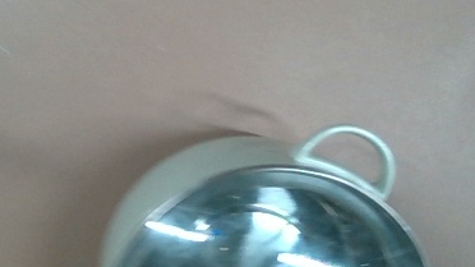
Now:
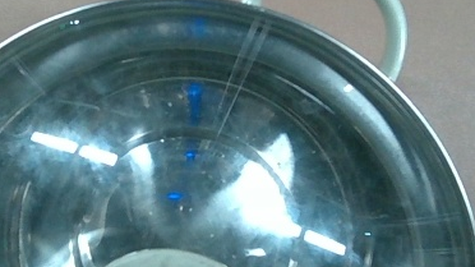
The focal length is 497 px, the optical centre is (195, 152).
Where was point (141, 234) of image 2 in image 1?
out of view
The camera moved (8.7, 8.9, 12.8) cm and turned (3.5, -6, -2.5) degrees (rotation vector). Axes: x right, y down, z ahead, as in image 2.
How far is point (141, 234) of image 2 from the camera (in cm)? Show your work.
In image 1: out of view, so can't triangulate
Depth by eye: about 28.8 cm
